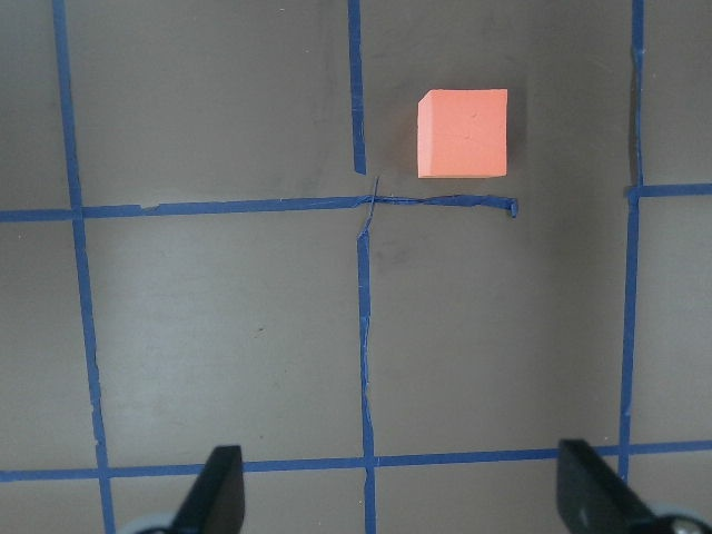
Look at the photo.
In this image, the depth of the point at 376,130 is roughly 17.3 in.
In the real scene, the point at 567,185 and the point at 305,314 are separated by 10.1 in, point to point.
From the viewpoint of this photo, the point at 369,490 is 19.2 in away.
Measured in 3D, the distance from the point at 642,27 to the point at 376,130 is 9.4 in.
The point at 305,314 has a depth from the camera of 18.2 in.
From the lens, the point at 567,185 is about 17.7 in away.
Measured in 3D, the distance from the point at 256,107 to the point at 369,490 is 14.3 in.
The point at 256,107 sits 17.1 in from the camera.
